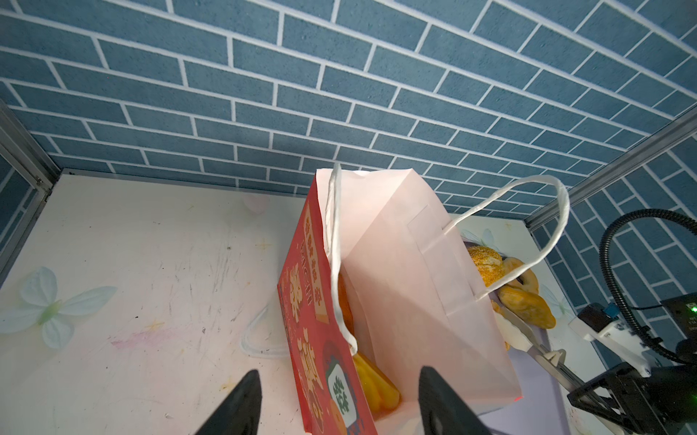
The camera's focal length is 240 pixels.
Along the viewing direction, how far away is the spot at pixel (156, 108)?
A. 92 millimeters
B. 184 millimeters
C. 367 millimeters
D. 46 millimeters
C
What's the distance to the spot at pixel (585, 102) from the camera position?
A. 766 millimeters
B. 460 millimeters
B
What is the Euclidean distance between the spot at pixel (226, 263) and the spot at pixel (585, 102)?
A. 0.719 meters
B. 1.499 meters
A
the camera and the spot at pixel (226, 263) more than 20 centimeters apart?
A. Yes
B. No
A
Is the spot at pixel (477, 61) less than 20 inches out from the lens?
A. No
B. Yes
B
